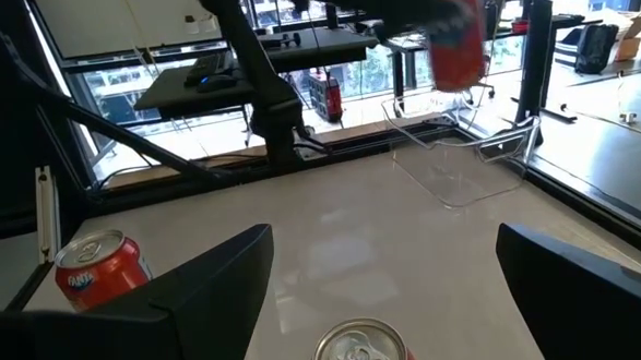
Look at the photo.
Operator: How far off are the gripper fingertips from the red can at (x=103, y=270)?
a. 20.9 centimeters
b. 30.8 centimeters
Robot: b
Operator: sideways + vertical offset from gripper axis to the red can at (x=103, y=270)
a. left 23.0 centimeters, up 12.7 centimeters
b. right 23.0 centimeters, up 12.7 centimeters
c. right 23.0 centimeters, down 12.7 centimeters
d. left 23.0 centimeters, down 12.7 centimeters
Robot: d
